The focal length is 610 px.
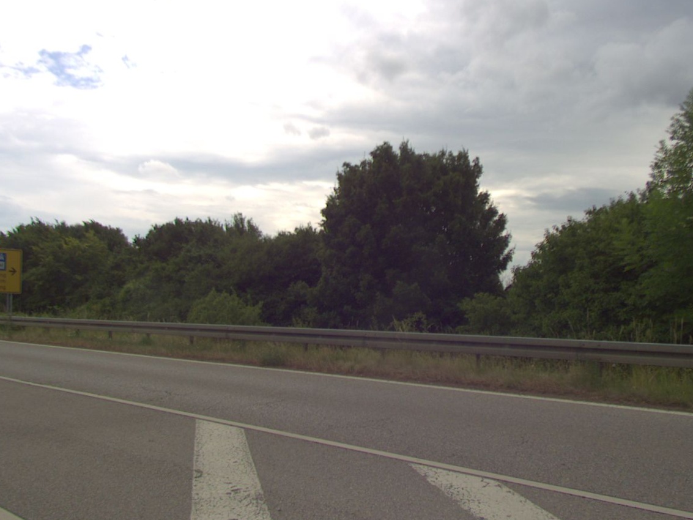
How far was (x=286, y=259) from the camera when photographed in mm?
29439

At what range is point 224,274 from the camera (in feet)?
100

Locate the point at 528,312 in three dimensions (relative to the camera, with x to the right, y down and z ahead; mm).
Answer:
(4278, 1210, 14500)

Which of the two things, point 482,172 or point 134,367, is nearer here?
point 134,367

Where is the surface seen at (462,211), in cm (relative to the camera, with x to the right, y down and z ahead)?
(464, -186, 2476)

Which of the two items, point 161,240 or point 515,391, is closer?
point 515,391

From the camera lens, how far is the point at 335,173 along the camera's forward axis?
85.8 ft

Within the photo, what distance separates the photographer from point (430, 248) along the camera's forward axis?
2246 cm

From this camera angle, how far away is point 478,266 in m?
24.6

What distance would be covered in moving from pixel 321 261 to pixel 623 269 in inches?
566

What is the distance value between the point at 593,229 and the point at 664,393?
24.8 ft

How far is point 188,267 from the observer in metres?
35.5

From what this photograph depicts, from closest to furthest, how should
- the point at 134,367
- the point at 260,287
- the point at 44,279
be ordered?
1. the point at 134,367
2. the point at 260,287
3. the point at 44,279

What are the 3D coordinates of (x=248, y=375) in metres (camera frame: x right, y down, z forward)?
(-1.78, 2.04, 10.92)

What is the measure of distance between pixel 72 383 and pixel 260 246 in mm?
21316

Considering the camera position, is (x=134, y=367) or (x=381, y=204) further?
(x=381, y=204)

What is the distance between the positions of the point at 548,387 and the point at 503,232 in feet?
52.7

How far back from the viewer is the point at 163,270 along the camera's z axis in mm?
33372

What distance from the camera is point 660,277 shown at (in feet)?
43.2

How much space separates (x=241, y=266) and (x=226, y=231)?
1088 centimetres

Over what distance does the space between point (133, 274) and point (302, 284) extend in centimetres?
1415

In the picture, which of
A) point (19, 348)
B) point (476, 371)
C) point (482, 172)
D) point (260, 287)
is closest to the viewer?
point (476, 371)

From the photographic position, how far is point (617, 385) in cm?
830
